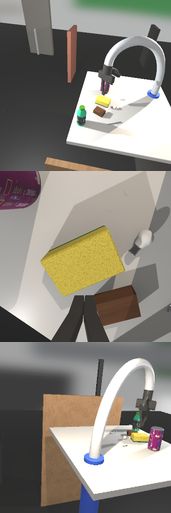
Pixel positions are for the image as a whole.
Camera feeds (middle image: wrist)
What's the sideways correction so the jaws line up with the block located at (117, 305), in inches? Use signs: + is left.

-1.8

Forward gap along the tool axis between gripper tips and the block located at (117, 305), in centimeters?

6.2

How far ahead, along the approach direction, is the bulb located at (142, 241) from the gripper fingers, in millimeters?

68

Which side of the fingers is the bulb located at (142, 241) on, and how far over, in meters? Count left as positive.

-0.075

